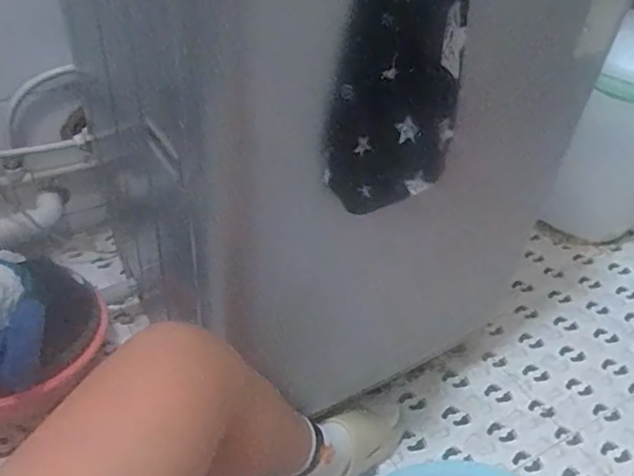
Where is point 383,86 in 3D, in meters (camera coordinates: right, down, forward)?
(0.055, -0.125, 0.467)

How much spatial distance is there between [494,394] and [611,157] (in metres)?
0.616

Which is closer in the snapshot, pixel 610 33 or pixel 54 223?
pixel 610 33

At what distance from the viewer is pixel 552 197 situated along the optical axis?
1347 mm

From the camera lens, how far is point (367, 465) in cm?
85.9

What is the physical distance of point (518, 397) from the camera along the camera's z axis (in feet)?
3.349

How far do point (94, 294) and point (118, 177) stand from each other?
0.343 m

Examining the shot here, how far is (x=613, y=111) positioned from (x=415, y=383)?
2.364ft

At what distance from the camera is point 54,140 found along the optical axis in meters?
1.100

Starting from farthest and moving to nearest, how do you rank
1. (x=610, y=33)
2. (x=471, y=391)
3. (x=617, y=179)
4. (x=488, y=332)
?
(x=617, y=179), (x=488, y=332), (x=471, y=391), (x=610, y=33)

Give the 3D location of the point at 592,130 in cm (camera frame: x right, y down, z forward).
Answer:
(60.3, -23.5, 125.3)

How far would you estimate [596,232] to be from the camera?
52.86 inches

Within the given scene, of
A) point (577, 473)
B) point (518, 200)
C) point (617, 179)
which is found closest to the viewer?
point (518, 200)

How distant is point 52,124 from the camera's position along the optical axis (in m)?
1.073

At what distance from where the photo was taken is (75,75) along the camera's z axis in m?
1.017

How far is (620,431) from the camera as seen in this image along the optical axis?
0.983m

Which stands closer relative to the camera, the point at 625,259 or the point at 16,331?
the point at 16,331

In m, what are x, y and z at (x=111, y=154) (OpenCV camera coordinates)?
(-0.434, -0.176, 1.162)

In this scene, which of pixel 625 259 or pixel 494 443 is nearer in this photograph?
pixel 494 443

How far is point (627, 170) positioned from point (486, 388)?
0.613 m

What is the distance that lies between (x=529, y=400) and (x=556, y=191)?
0.545 metres

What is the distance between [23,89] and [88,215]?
12.58 inches

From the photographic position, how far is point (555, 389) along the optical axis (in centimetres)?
104.2
